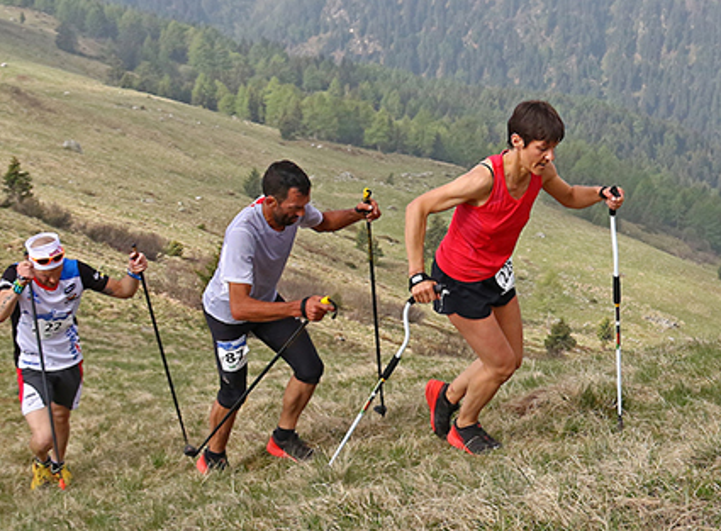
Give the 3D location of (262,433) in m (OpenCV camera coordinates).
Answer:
(-1.42, 2.42, 10.26)

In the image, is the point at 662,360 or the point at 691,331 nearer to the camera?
the point at 662,360

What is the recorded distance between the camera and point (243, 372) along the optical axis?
26.5 feet

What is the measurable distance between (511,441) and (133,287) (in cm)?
504

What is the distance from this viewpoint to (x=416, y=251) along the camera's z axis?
679 cm

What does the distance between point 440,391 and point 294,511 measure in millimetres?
3068

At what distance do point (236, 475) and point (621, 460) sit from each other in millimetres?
4266

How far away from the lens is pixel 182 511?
261 inches

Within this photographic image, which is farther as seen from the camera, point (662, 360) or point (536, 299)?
point (536, 299)

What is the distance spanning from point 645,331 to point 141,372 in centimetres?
6043

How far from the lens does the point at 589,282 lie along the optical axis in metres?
80.7

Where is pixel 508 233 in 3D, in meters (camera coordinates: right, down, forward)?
(1.43, -0.31, 7.00)

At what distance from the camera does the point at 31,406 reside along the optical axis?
9.26 meters

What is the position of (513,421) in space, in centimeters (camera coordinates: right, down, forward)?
(172, 177, 819)

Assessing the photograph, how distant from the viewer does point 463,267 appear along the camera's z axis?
23.3 ft

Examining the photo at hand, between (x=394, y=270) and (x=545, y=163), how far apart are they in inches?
2468

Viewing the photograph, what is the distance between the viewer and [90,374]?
661 inches

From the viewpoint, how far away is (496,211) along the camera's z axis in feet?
22.2

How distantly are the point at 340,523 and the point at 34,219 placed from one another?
37282mm

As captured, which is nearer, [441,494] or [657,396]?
[441,494]

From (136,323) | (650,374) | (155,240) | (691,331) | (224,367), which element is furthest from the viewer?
(691,331)

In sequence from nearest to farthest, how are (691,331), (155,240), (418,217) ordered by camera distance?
(418,217) → (155,240) → (691,331)

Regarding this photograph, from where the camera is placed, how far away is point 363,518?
5.20 metres
